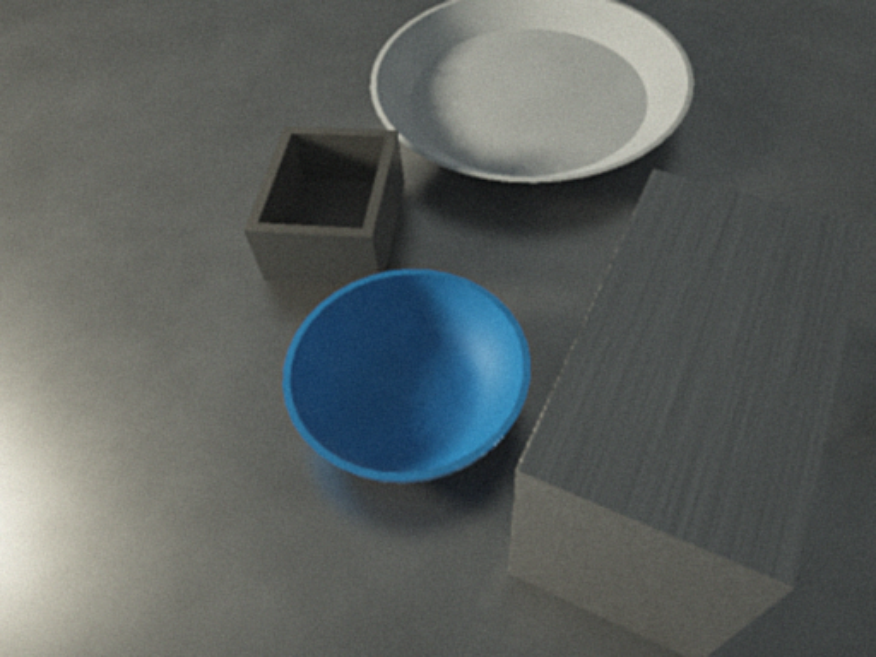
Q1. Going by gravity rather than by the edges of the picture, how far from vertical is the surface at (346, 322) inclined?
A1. Approx. 33°

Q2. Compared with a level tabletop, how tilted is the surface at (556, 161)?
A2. Approx. 0°

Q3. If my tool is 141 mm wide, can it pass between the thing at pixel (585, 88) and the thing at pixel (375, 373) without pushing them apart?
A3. Nope

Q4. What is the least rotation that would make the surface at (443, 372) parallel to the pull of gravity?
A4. Approx. 90°

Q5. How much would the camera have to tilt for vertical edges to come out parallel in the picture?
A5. Approx. 54°

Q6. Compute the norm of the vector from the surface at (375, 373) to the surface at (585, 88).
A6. Approx. 228 mm

